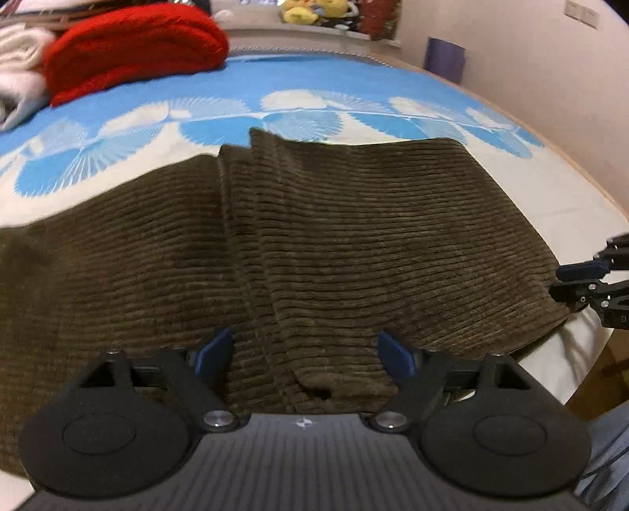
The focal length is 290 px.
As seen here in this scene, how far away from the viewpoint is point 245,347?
0.151 m

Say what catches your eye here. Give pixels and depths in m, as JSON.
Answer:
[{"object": "brown ribbed corduroy pants", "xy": [354, 236], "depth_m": 0.206}, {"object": "blue-and-white patterned bedspread", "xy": [322, 85], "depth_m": 0.633}]

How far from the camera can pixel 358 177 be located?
0.246m

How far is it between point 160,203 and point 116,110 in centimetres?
48.5

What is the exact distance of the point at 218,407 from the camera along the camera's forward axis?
0.210ft

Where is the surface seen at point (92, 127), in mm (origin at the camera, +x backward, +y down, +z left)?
(-391, -254, 405)

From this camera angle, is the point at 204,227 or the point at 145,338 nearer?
the point at 145,338

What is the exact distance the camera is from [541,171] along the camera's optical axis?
49.0 cm

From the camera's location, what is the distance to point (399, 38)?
3.923 ft

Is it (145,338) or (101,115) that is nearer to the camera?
(145,338)

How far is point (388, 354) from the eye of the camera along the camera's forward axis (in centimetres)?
12.4

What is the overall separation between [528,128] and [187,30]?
106.9 cm

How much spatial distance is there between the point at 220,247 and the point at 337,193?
4.02 inches

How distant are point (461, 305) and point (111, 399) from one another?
211mm

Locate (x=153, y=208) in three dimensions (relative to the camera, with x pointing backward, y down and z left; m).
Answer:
(-0.186, -0.039, 0.111)

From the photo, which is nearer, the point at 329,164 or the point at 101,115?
the point at 329,164

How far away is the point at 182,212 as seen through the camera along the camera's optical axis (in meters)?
0.187

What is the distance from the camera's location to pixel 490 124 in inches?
25.82
